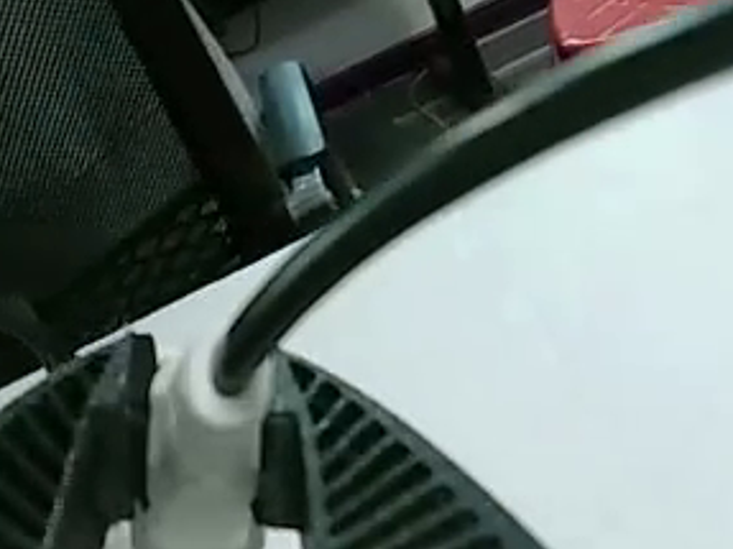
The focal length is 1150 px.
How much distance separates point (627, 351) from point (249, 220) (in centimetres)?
42.3

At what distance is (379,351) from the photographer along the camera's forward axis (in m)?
0.402

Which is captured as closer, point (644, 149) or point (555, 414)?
point (555, 414)

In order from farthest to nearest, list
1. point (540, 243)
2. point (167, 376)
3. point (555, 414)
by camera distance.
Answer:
point (540, 243) → point (555, 414) → point (167, 376)

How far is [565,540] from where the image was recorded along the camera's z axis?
1.007ft

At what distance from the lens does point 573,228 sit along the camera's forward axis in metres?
0.417

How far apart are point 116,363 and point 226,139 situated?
593mm

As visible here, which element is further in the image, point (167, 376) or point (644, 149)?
point (644, 149)

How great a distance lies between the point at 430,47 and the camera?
2.307 m

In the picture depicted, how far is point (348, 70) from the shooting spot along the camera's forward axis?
2330mm

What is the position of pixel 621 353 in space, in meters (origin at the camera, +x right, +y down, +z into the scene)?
(0.076, 0.023, 0.356)

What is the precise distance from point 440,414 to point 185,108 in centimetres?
37.7

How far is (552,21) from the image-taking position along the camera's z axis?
1446 mm

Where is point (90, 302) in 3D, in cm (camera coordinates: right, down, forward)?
(-18.3, 1.9, 75.3)

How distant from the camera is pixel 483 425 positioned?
1.157 ft

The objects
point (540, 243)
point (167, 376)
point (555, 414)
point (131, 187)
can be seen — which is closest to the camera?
point (167, 376)

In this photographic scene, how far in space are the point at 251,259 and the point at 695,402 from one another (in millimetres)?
465

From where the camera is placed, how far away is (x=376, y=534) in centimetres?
10.2

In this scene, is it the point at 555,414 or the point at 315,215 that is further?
the point at 315,215

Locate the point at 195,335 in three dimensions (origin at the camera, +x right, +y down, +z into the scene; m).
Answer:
(-0.067, 0.024, 0.450)

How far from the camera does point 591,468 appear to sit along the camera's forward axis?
0.324 meters

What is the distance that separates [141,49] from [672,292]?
386 mm

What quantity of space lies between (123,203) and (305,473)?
0.635 meters
